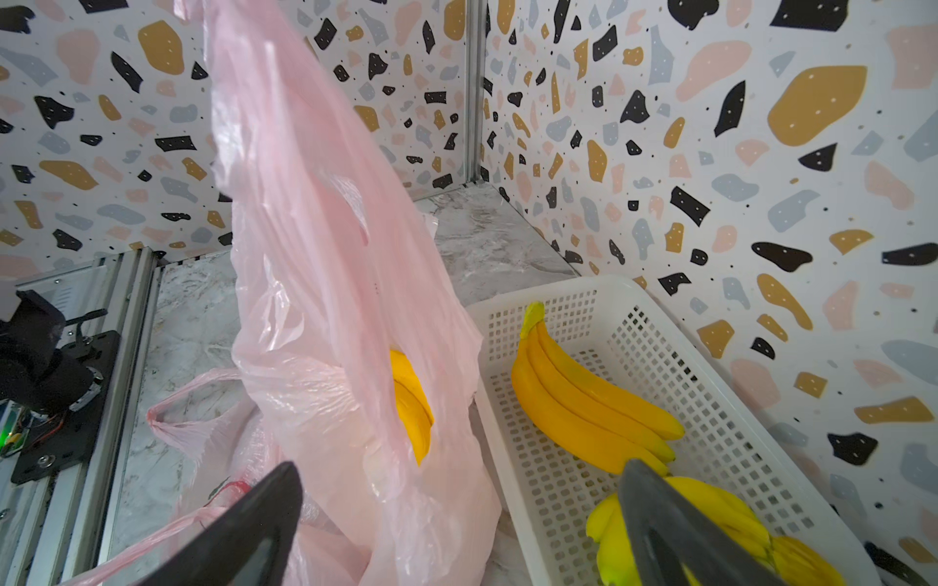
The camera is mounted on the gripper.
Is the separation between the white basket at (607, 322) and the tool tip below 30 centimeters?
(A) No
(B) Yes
(A) No
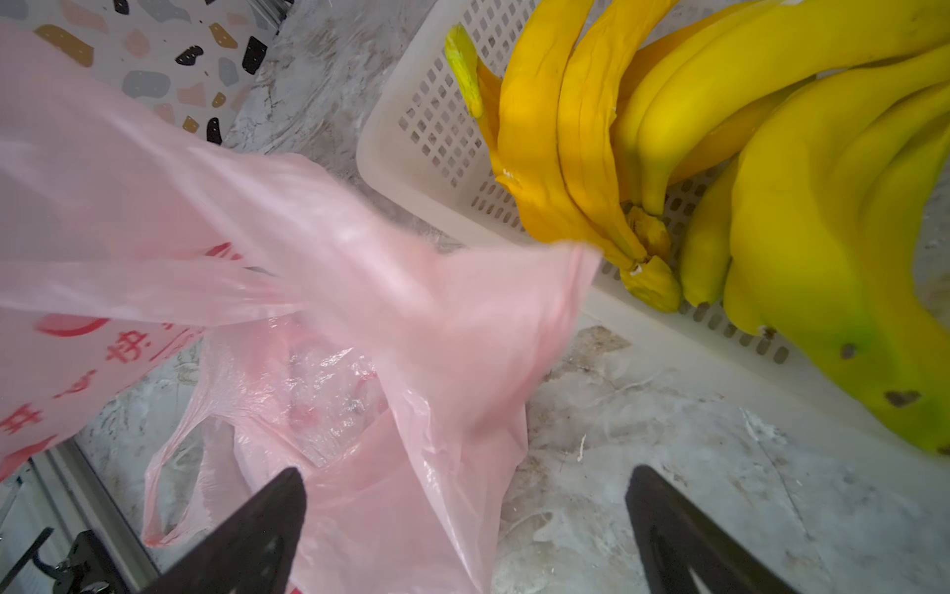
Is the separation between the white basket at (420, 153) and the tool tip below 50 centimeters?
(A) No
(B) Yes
(B) Yes
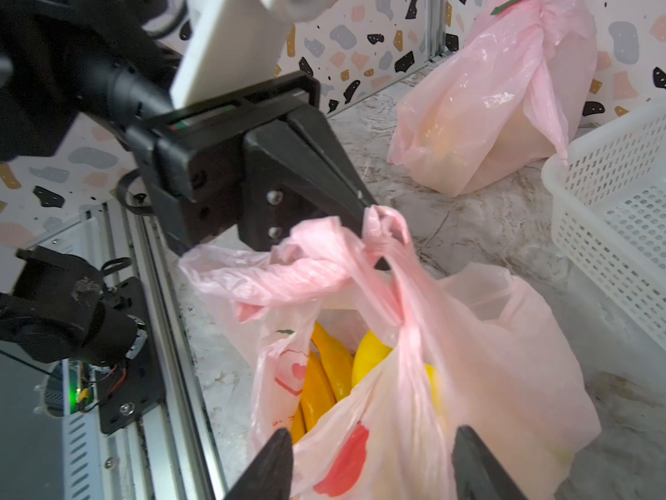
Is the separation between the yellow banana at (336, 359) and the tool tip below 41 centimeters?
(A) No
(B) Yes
(B) Yes
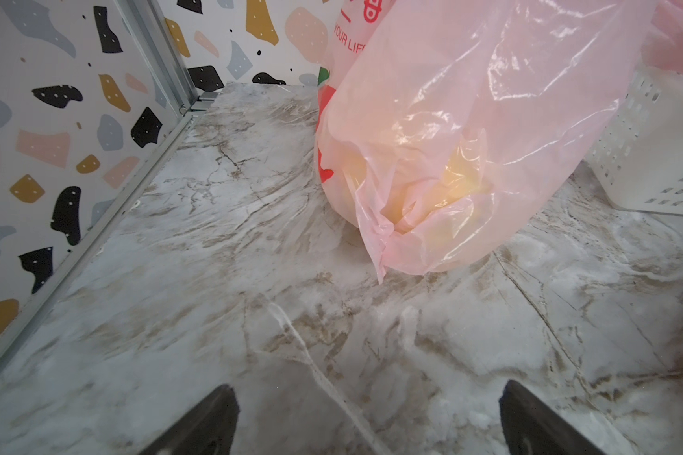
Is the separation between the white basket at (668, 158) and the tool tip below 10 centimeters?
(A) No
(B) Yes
(A) No
